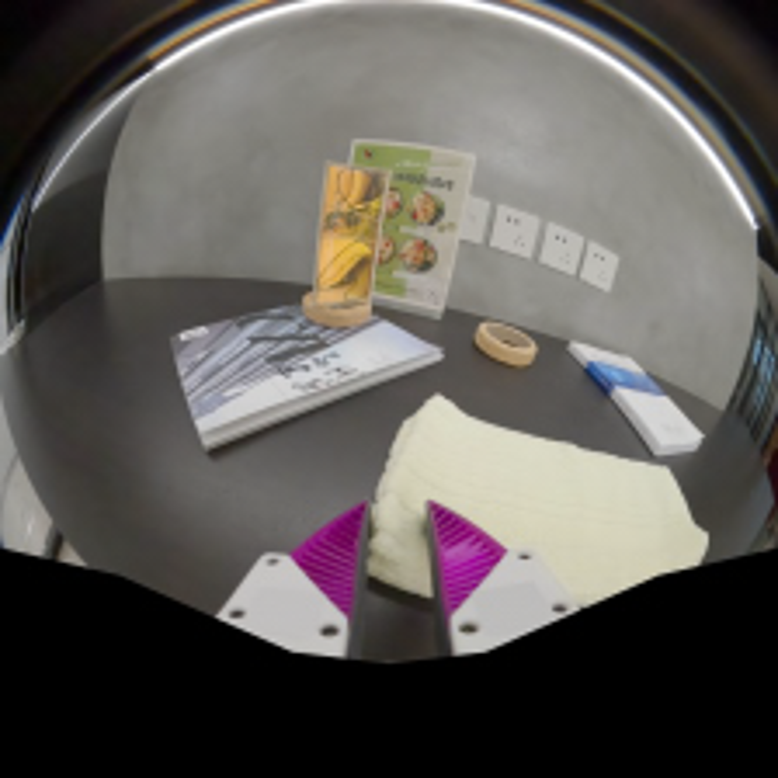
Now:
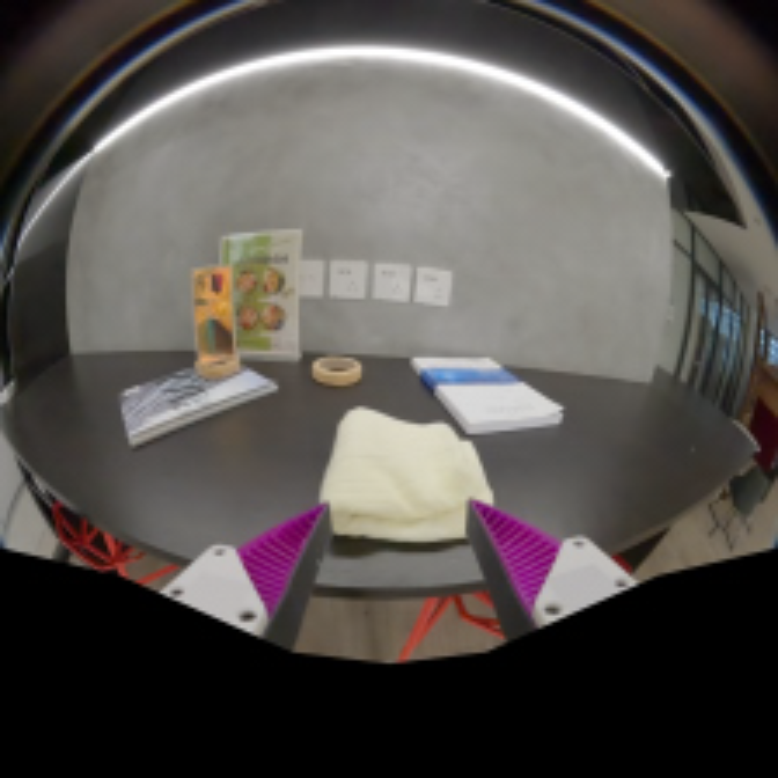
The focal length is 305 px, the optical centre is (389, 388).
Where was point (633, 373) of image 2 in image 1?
[716, 398]
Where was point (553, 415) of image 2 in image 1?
[697, 441]
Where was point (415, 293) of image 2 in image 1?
[581, 268]
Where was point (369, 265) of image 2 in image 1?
[542, 223]
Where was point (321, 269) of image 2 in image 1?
[485, 210]
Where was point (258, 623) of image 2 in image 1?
on the gripper
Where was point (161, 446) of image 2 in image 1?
[273, 452]
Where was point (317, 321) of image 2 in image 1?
[467, 272]
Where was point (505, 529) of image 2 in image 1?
on the gripper
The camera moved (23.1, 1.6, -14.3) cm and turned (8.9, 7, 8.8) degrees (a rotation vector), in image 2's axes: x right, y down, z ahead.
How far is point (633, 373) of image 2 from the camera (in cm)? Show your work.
In image 1: (716, 398)
Lens distortion: too large to triangulate
Estimated depth ≈ 84.3 cm
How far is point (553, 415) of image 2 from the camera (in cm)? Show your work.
In image 1: (697, 441)
Lens distortion: too large to triangulate
Estimated depth ≈ 50.6 cm
